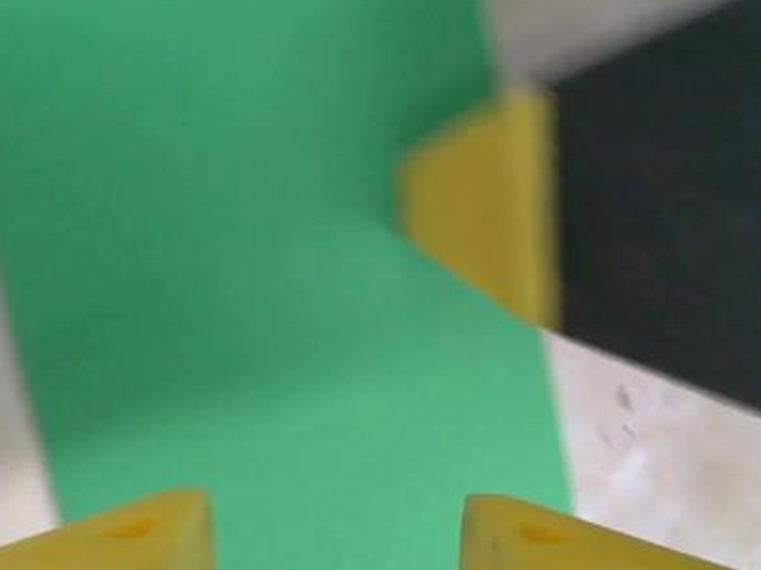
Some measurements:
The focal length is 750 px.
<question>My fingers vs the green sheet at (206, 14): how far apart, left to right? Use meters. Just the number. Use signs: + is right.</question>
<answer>-0.026</answer>
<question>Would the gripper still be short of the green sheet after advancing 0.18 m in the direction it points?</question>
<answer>nope</answer>
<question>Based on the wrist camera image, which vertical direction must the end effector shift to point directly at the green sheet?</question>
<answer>up</answer>
